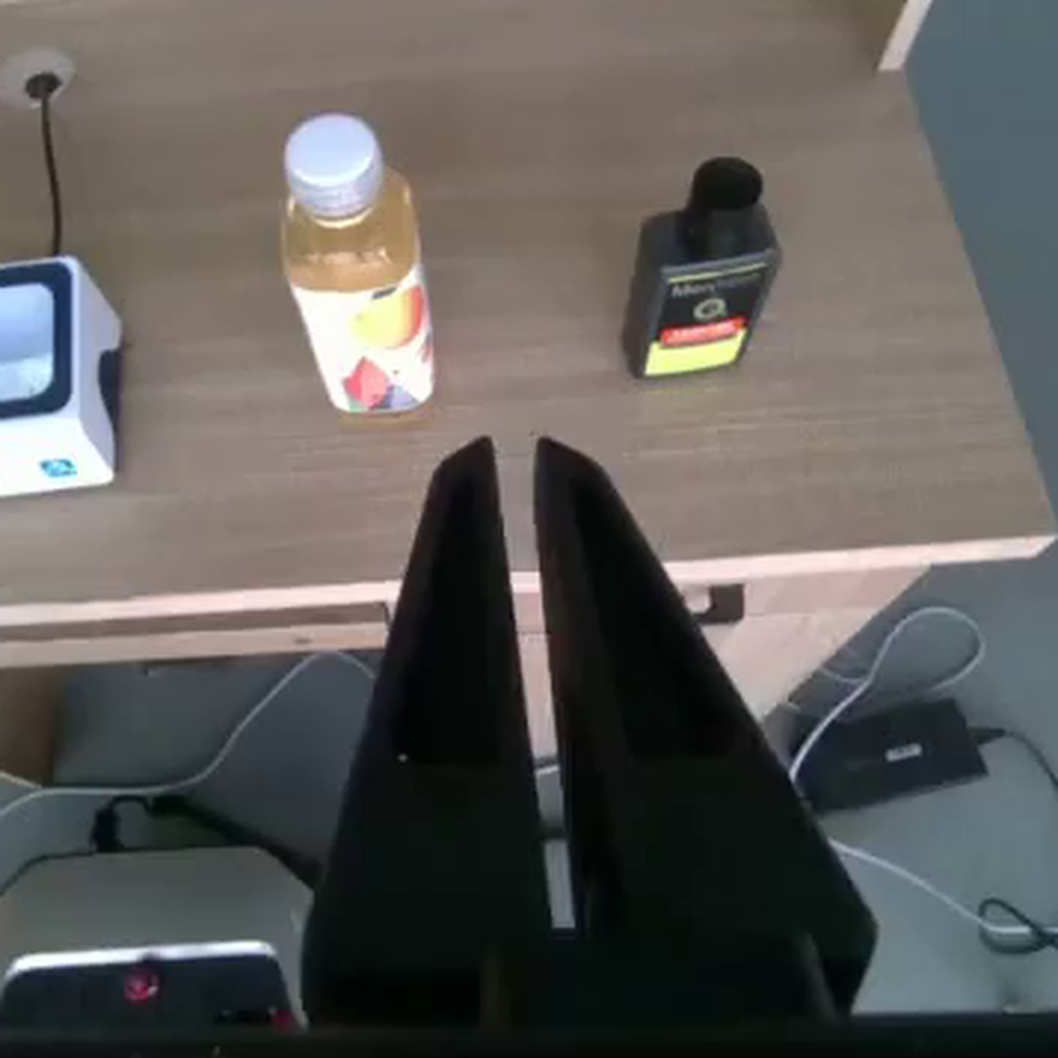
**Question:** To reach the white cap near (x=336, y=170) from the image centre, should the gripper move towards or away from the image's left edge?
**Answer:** Towards

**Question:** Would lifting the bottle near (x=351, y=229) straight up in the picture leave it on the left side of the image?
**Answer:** Yes

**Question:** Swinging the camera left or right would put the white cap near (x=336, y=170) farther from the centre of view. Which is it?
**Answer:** Right

